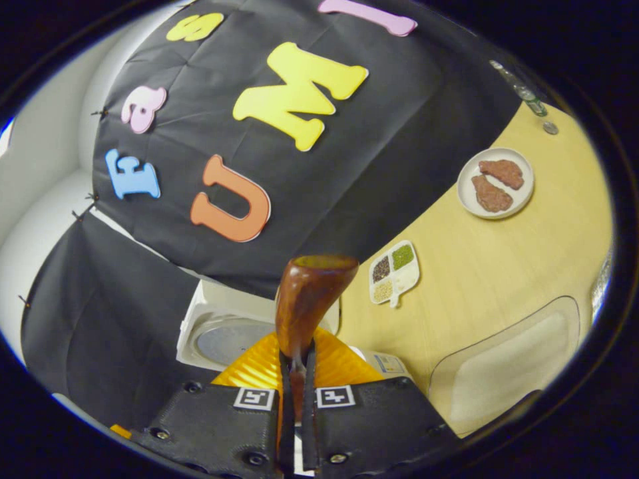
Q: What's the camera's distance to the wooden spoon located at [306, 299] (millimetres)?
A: 84 millimetres
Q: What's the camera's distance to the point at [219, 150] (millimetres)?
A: 591 millimetres
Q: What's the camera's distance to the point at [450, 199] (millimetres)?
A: 484 millimetres
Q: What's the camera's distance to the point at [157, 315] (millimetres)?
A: 762 millimetres
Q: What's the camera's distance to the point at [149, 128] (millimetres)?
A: 514 millimetres
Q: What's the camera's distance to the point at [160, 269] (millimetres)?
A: 723 millimetres
